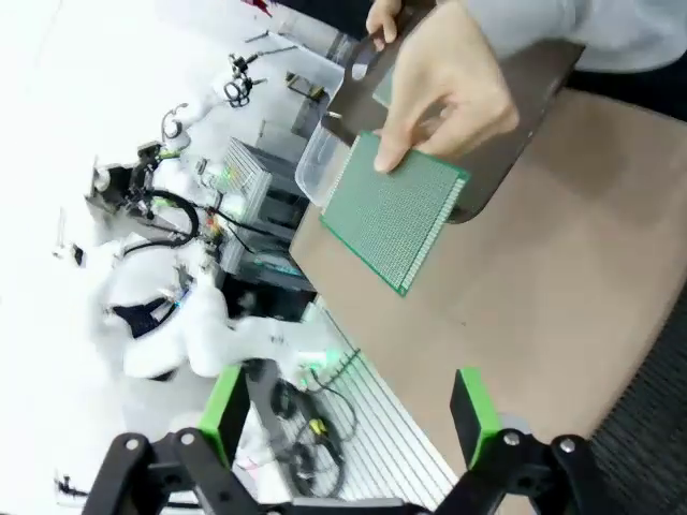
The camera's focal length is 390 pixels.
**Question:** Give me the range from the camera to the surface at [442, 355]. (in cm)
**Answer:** About 59 centimetres

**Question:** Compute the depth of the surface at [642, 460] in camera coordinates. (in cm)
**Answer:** About 29 centimetres

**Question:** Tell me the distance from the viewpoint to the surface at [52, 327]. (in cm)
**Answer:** About 267 centimetres

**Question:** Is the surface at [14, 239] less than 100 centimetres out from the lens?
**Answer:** No

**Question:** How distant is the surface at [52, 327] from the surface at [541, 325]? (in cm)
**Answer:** About 361 centimetres

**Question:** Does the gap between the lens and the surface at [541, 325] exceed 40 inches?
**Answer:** No

